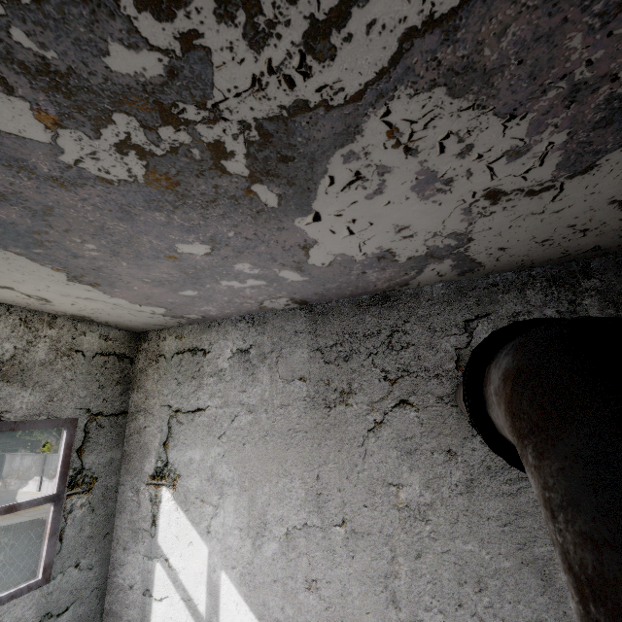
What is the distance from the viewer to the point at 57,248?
3.39 metres

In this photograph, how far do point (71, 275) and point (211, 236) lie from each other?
2.25 m

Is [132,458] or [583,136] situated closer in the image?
[583,136]

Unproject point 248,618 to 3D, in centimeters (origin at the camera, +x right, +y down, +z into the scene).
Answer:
(-94, 464, 469)

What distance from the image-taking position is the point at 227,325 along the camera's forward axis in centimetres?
621

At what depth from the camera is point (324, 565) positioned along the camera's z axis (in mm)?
4488

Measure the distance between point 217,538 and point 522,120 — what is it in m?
6.64

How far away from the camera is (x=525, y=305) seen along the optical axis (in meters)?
4.37

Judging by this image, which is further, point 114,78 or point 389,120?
point 389,120

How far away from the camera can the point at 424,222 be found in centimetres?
318

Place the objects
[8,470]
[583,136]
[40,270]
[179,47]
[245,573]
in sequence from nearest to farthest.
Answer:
[179,47]
[583,136]
[40,270]
[245,573]
[8,470]

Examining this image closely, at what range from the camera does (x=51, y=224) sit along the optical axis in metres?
2.97

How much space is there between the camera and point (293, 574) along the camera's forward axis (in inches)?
181

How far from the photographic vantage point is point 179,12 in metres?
1.42

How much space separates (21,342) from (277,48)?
6.03 meters

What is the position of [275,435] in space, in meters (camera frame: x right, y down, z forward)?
(-0.60, 2.11, 5.25)

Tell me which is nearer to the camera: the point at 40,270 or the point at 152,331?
the point at 40,270

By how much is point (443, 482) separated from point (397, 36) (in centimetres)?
474

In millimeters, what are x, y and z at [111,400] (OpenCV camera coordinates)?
(-4054, 1825, 6312)

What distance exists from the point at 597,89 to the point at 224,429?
6.11 meters

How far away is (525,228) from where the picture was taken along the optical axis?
11.1 ft

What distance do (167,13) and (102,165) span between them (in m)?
1.26

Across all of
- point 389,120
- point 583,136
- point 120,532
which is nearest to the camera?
point 389,120
